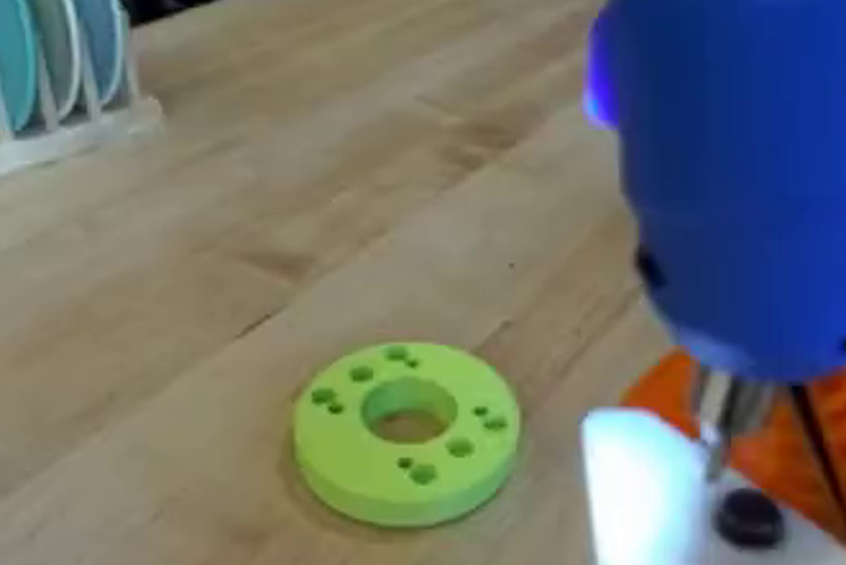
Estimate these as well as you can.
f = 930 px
Width-wise, the green disc at <399, 392> comes in at 85 millimeters.
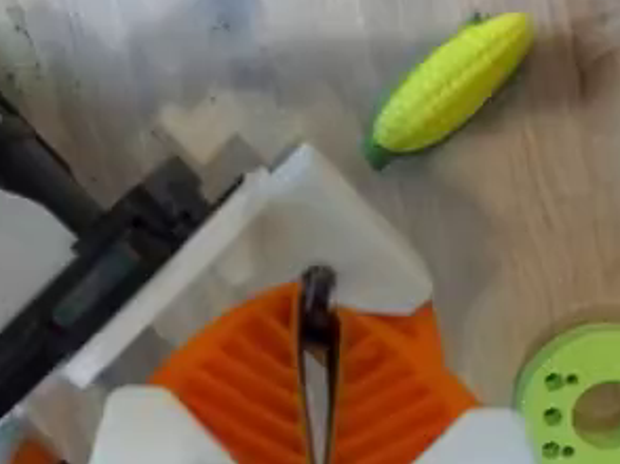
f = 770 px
Width-wise, the yellow vegetable at <460, 74> comes in at 31 millimeters.
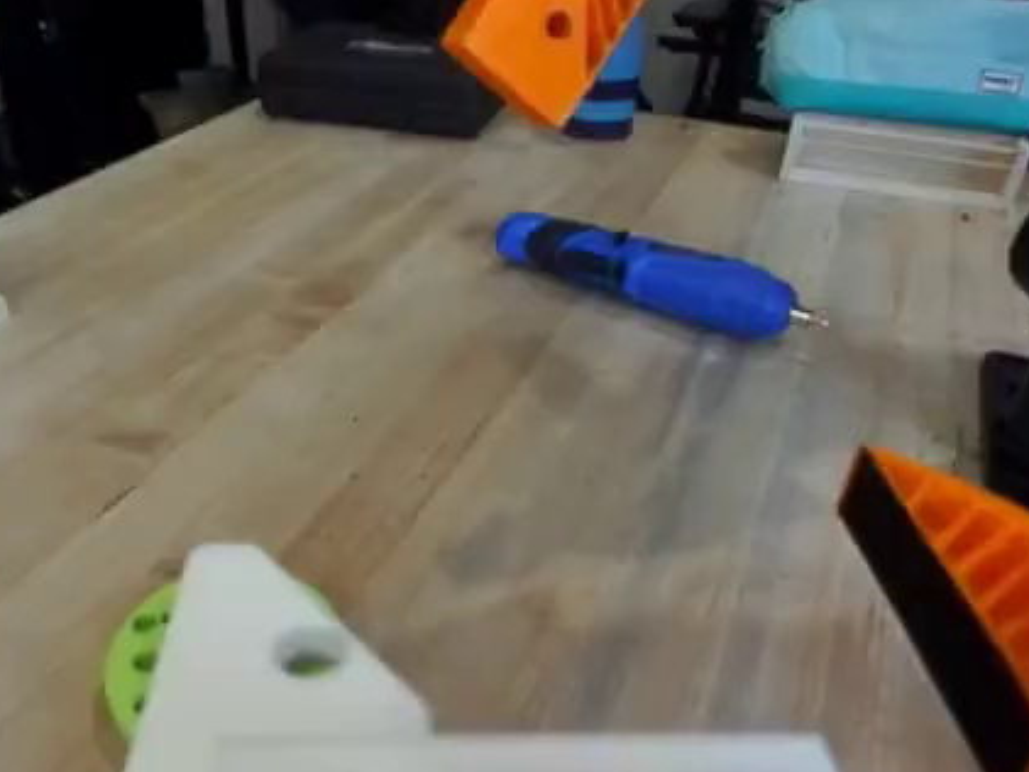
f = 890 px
Width-wise, the blue screwdriver at <712, 291> comes in at 43 millimeters.
